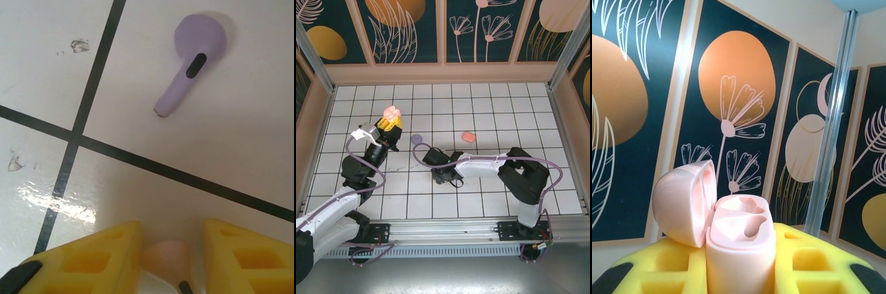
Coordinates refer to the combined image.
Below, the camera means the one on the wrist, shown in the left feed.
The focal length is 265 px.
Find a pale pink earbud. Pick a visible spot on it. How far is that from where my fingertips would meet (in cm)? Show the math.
Where the fingertips would meet: at (171, 233), depth ≈ 9.3 cm
Pale pink earbud: at (165, 255), depth ≈ 9.1 cm
Ahead = object depth − fingertip depth = 9.1 − 9.3 = -0.2 cm
Right of the fingertips ≈ -0.2 cm
Down from the fingertips ≈ 0.7 cm
Straight-line distance = √(ahead² + right² + down²) = √((-0.2)² + (-0.2)² + 0.7²) = 0.8 cm
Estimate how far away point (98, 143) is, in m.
0.09
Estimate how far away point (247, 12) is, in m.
0.09
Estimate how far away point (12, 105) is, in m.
0.09
